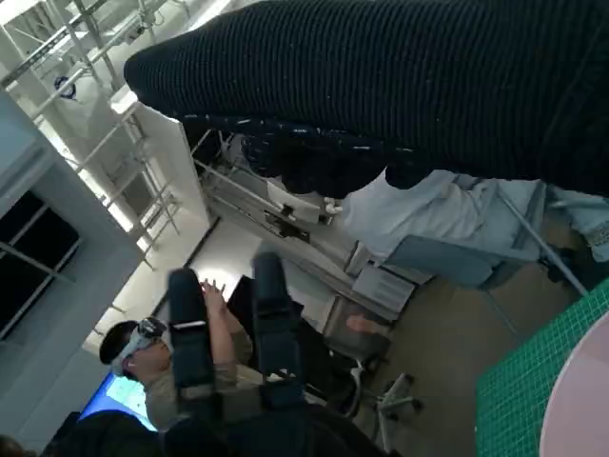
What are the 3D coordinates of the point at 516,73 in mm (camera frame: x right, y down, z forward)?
(38, -27, 68)

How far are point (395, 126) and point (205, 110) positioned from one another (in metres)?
0.046

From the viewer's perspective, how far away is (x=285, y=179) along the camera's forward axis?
135mm

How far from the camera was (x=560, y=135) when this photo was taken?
68 mm

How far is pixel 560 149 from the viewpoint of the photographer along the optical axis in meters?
0.069

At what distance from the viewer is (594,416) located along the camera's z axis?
0.911 ft

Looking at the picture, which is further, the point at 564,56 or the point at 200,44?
the point at 200,44

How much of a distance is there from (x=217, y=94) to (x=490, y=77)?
5.9 centimetres

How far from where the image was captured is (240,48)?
8.7cm

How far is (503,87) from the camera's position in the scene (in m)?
0.069

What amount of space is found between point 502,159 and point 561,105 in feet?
0.044

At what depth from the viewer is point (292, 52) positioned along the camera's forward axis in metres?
0.082

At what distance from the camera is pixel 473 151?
7.7 cm

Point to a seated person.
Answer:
(171,381)

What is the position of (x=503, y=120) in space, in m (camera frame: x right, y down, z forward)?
(0.038, -0.020, 0.072)

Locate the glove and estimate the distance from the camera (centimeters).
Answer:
(400, 86), 7.7 centimeters

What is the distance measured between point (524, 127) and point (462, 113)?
0.011 meters
